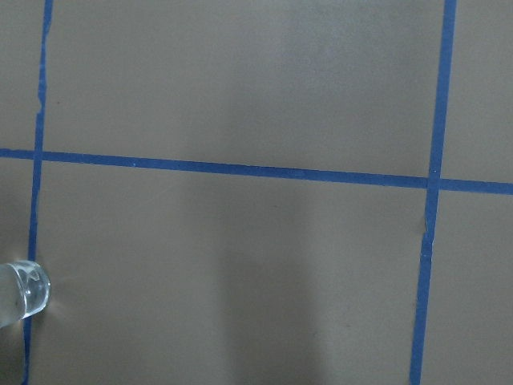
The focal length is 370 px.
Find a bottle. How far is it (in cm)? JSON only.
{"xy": [24, 280], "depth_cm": 37.2}
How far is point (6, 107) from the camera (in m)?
0.40
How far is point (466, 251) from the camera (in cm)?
32.8
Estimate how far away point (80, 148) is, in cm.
39.0
